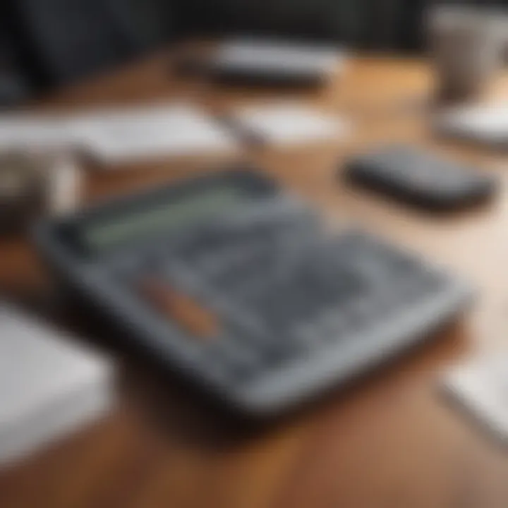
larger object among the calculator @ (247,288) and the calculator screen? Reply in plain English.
Comparing the calculator @ (247,288) and the calculator screen, the one that measures more along its longest axis is the calculator.
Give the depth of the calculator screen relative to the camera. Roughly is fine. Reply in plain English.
Along the camera's viewing axis, the calculator screen is 0.83 metres out.
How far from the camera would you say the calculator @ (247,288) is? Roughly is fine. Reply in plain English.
From where the picture was taken, the calculator @ (247,288) is about 0.78 metres away.
